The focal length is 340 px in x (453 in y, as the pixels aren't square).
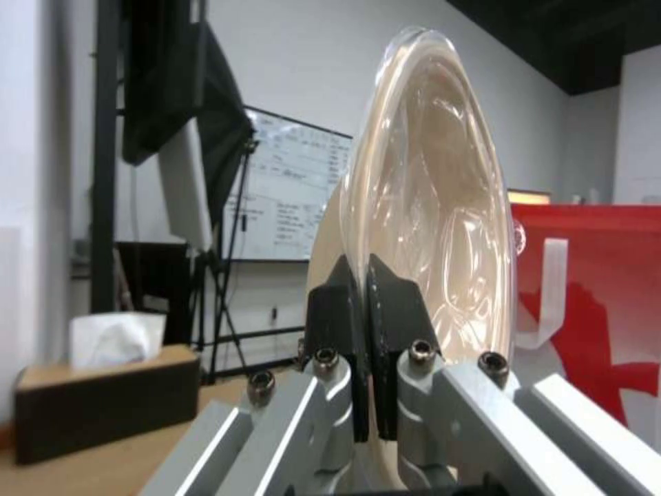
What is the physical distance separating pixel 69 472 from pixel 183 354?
0.608 ft

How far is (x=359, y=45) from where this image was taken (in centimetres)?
312.9

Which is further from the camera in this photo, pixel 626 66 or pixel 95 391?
pixel 626 66

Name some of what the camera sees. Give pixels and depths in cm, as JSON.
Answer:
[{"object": "black tissue box", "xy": [103, 386], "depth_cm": 46.6}]

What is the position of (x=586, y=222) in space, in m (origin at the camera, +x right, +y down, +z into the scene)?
(0.308, -0.026, 0.398)

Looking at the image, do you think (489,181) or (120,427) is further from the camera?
(120,427)

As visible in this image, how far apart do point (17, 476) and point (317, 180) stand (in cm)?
251.7

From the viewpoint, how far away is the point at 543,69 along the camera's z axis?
4777 mm

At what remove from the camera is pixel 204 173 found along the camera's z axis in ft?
3.800

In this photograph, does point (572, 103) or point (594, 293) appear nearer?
point (594, 293)

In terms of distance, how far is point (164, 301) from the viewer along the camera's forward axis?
223.8 centimetres

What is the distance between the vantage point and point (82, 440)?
45.7 centimetres

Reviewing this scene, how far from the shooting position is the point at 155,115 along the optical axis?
925 millimetres

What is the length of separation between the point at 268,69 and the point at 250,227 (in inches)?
37.59

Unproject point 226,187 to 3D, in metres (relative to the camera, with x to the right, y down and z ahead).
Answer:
(-0.389, -0.180, 1.252)

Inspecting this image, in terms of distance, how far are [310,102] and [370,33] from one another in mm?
903

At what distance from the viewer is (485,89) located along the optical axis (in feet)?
13.849

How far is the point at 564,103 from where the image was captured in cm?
553.6
